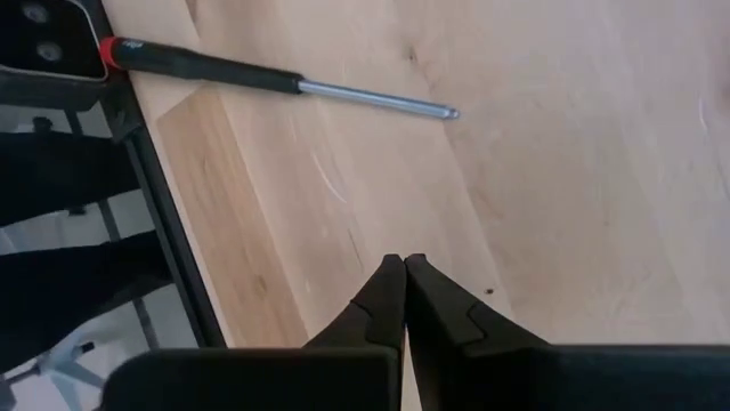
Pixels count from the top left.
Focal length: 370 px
<question>Depth estimate for the red-capped screwdriver at 217,74, please.</question>
<answer>15.5cm</answer>
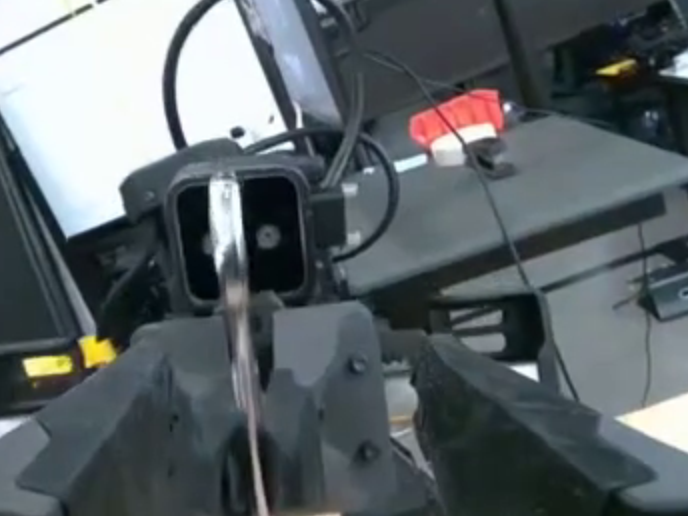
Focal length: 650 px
<question>Depth estimate for point 373,423, please.</question>
<answer>18.2cm</answer>
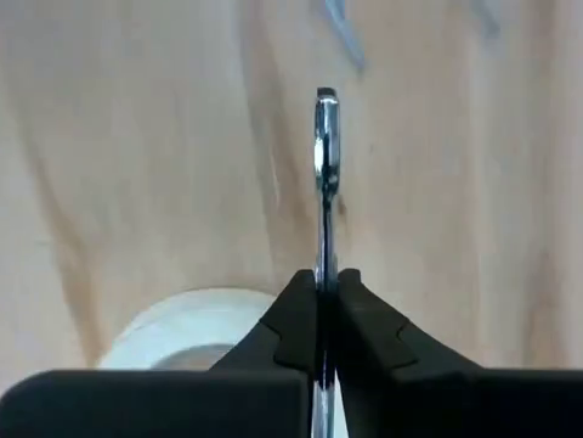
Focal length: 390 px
<question>Depth estimate for the white tape roll at 177,335, please.</question>
<answer>16.1cm</answer>
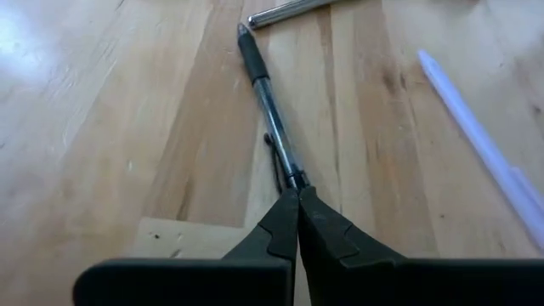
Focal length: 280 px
<question>Depth estimate for point 373,119, please.</question>
<answer>15.9cm</answer>
